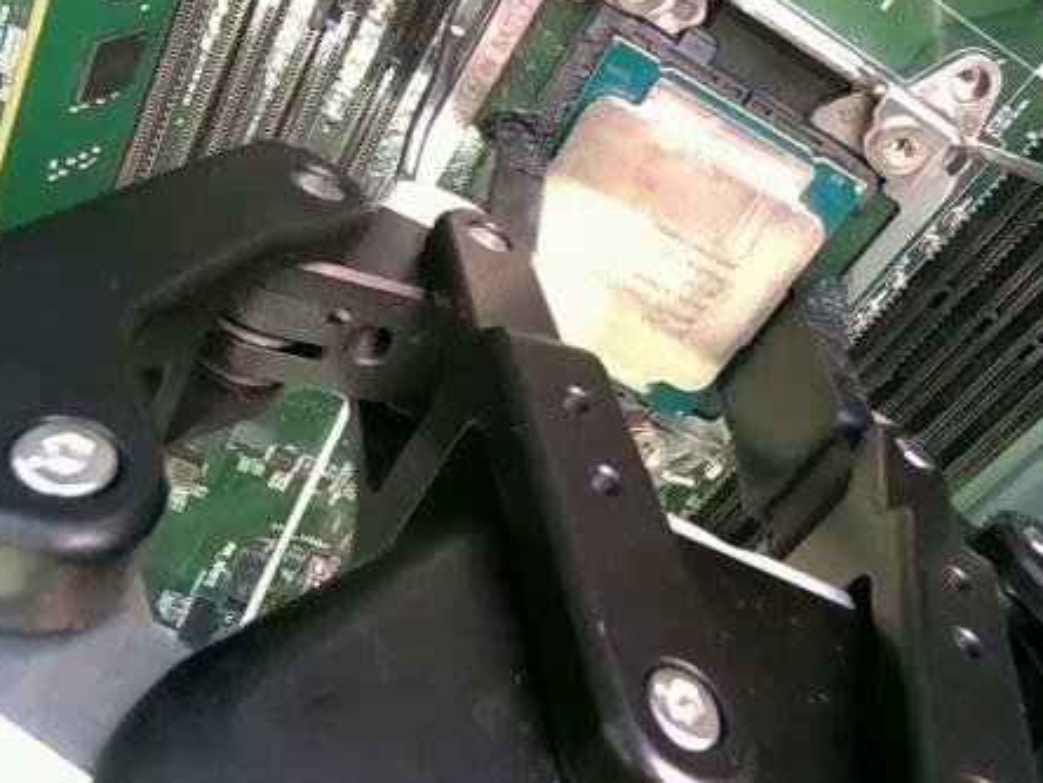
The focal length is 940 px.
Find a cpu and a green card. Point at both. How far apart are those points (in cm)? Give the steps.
Cpu: pixel (677, 245), depth ≈ 14.4 cm
Green card: pixel (95, 24), depth ≈ 11.4 cm
Offset across the image ≈ 7.9 cm
Depth offset = 14.4 - 11.4 = 3.0 cm
Total distance = sqrt(offset across the image^2 + depth offset^2) = sqrt(7.9^2 + 3.0^2) = 8.5 cm
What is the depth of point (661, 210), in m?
0.14
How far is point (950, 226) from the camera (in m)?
0.15
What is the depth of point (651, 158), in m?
0.14
